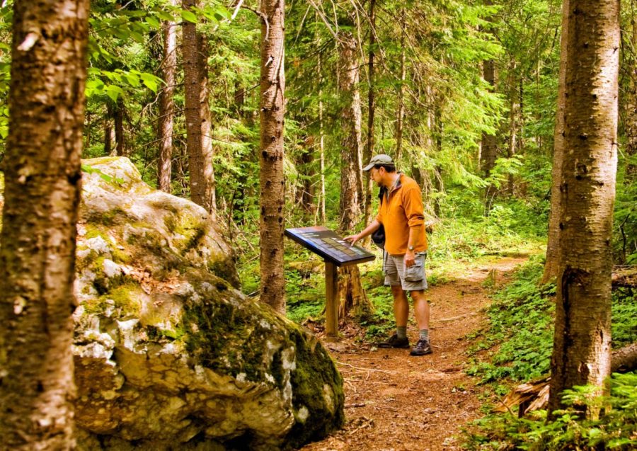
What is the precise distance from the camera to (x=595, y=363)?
3.08 metres

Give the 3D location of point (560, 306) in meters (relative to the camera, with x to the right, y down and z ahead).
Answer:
(1.50, 0.50, 3.18)

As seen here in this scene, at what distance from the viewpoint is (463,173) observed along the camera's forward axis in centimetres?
1433

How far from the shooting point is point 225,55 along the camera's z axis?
12.6 metres

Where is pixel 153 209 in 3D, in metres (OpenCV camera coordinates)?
(-1.50, -0.14, 4.66)

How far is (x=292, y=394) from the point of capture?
3.91m

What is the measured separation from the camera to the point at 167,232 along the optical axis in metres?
4.63

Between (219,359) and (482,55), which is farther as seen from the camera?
(482,55)

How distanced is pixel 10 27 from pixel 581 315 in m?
4.94

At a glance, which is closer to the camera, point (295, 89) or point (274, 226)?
point (274, 226)

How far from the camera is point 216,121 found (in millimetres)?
14312

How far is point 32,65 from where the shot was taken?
1431 mm

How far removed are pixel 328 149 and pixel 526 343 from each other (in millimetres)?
7802

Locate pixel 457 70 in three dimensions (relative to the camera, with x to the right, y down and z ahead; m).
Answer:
(3.21, -3.58, 11.80)

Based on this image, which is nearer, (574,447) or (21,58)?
(21,58)

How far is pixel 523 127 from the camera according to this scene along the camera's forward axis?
24594mm

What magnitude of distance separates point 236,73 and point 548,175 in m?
10.4

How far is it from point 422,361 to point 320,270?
20.4ft

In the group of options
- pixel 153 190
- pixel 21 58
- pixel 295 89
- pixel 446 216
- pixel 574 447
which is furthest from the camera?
pixel 446 216

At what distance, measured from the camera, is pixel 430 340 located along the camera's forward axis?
7309mm

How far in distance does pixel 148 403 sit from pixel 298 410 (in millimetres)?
1156

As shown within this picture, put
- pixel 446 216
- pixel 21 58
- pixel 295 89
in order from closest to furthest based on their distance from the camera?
pixel 21 58 → pixel 295 89 → pixel 446 216

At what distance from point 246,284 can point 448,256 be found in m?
5.51
